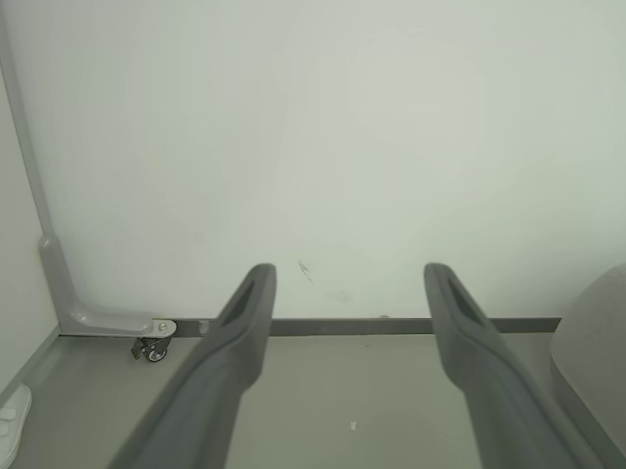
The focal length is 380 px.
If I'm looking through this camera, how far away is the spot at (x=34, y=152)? 0.640 meters
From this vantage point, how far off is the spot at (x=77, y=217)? 0.700 meters
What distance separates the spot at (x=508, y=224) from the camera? 0.736 meters
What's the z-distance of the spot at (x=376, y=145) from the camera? 0.650 meters
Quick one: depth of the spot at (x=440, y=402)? 0.701 meters
